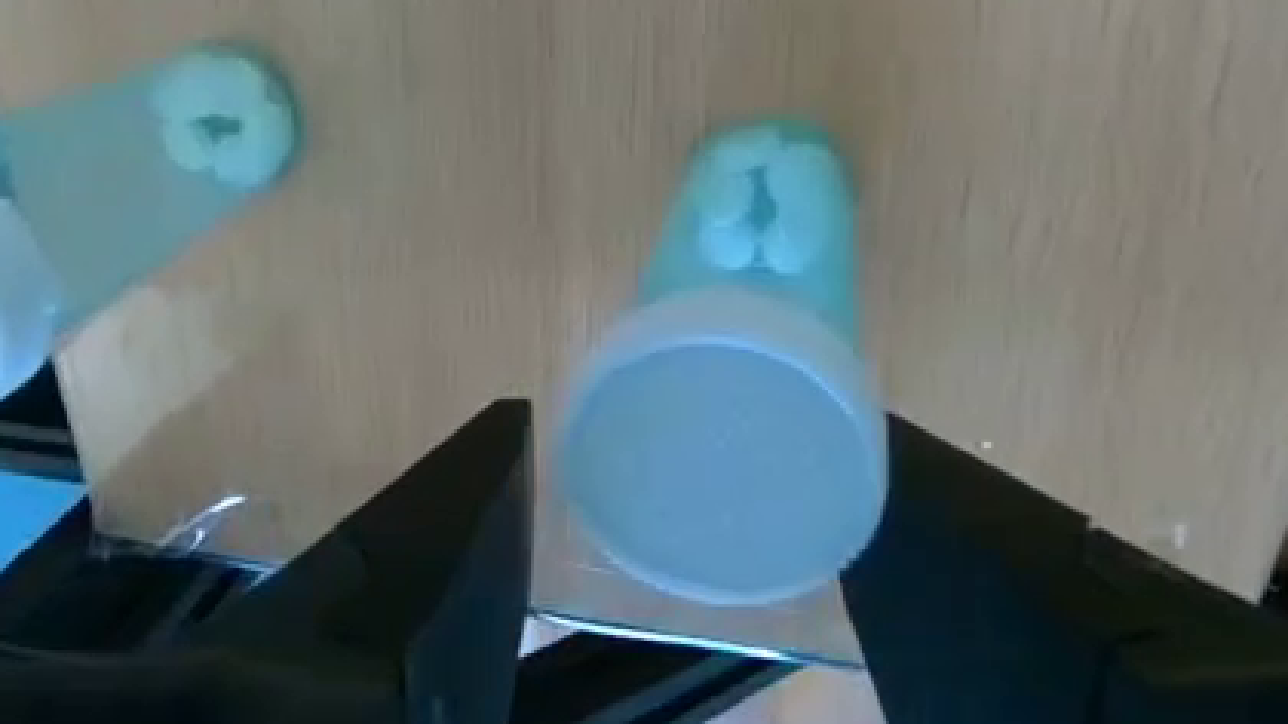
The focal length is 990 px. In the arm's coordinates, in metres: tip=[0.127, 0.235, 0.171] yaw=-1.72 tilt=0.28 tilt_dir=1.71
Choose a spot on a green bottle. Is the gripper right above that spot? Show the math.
Green bottle: pixel (731, 363)
Going straight down, the gripper lands at: (698, 423)
Offset right in the image ≈ 0.006 m
Offset up in the image ≈ 0.023 m
Image right, in the arm's axes = (cos(yaw), sin(yaw)) = (cos(-1.72), sin(-1.72)) = (-0.149, -0.989)
Image up, in the arm's axes = (-sin(yaw), cos(yaw)) = (0.989, -0.149)
Move = offset right × image right + offset up × image up = 0.006 × (-0.149, -0.989) + 0.023 × (0.989, -0.149) = (0.022, -0.009) m
New position = tip + move = (0.127, 0.235) + (0.022, -0.009) = (0.149, 0.226) m
Length of the move = √(0.022² + (-0.009)²) = 0.024 m
Lined up (within 0.02 m)? 0.024 ≥ 0.02, so no
